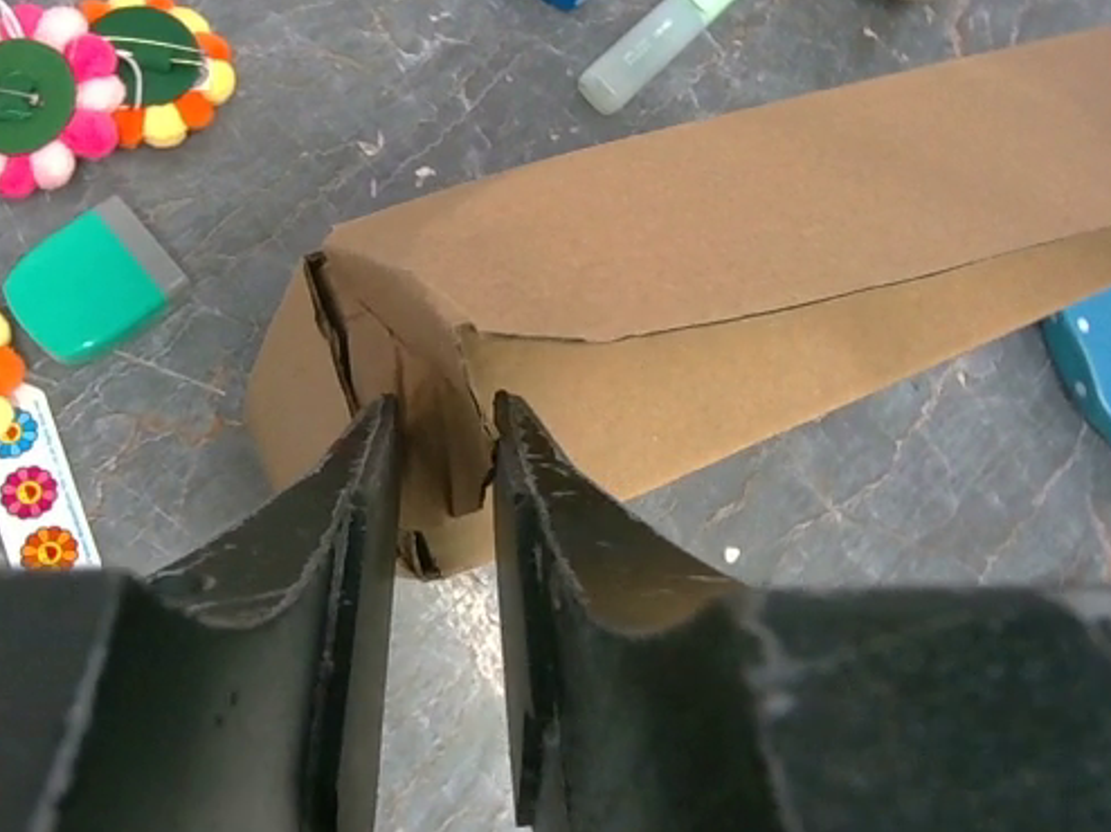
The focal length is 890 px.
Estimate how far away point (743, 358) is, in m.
0.182
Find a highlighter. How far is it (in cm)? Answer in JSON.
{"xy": [655, 41], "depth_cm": 40.4}
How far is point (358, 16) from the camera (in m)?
0.380
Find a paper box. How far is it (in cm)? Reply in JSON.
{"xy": [696, 288], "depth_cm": 14.4}
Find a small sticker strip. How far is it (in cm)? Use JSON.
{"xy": [25, 473], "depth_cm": 29.5}
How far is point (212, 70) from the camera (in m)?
0.338
